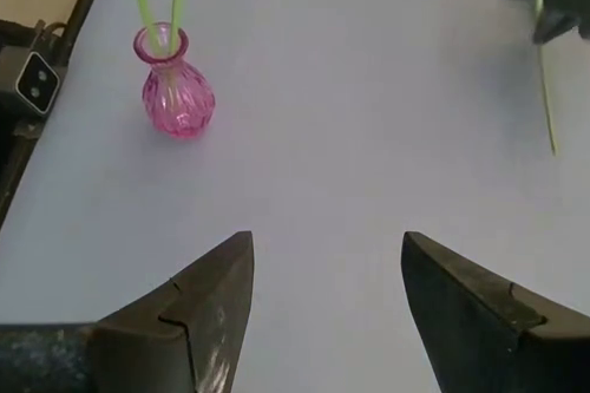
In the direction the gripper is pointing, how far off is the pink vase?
About 218 millimetres.

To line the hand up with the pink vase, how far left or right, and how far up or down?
105 millimetres left and 17 millimetres up should do it.

